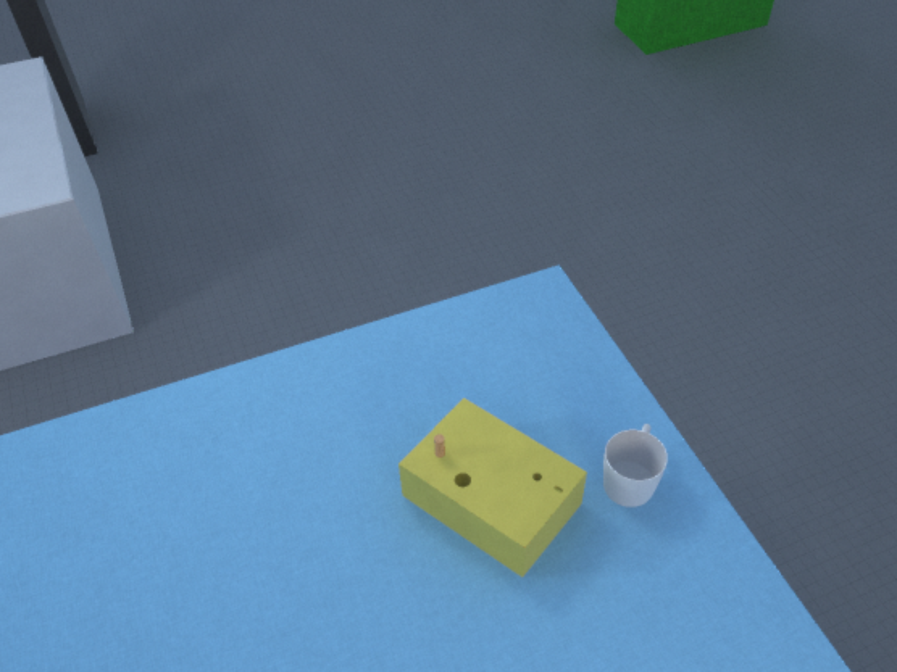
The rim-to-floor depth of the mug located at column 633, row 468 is 6.3 cm.
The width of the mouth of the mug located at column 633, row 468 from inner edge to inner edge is 7.5 cm.
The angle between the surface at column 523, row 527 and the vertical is 90°.
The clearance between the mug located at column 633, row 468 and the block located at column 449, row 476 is 3.1 cm.
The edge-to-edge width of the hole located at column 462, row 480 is 2.1 cm.
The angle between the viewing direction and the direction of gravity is 42°.
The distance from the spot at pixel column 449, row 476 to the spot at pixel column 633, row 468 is 25.4 cm.
